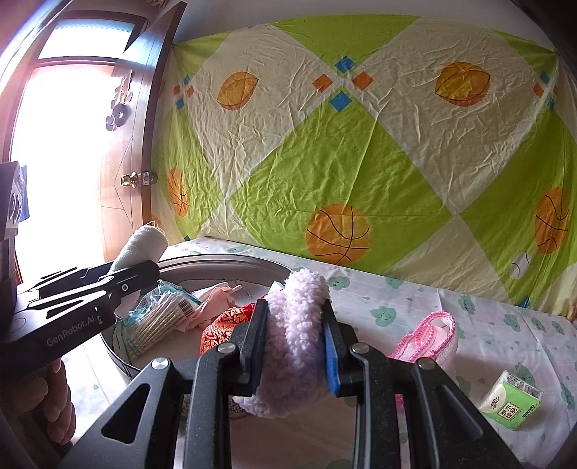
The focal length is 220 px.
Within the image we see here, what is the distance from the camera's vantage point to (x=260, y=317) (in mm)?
100

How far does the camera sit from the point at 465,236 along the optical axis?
0.359 meters

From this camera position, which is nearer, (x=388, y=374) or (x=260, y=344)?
(x=388, y=374)

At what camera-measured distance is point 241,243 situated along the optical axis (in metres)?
0.642

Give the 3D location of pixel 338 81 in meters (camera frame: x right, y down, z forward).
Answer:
(0.102, -0.363, 0.373)

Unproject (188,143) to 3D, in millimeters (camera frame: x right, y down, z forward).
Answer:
(-335, -342, 607)

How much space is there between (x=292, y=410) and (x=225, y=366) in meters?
0.037

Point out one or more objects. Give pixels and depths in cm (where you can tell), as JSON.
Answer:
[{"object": "pale pink cloth", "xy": [213, 303], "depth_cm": 27.6}, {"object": "cloud-print counter cover", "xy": [487, 318]}, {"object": "green-and-cream basketball-print sheet", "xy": [360, 144], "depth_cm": 39.8}, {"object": "green tissue pack", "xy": [511, 403]}]

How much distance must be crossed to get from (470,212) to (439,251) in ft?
0.362

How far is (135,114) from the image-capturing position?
2.116 ft

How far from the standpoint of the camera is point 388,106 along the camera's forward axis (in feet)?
1.137

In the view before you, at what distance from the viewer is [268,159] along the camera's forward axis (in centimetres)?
50.0

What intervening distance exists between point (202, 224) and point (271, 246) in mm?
261

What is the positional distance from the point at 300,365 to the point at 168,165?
82.0cm

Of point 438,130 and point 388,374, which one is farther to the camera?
point 438,130

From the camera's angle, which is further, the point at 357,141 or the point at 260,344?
the point at 357,141

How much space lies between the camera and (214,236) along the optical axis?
2.234 ft

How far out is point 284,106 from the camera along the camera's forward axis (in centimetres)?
44.4
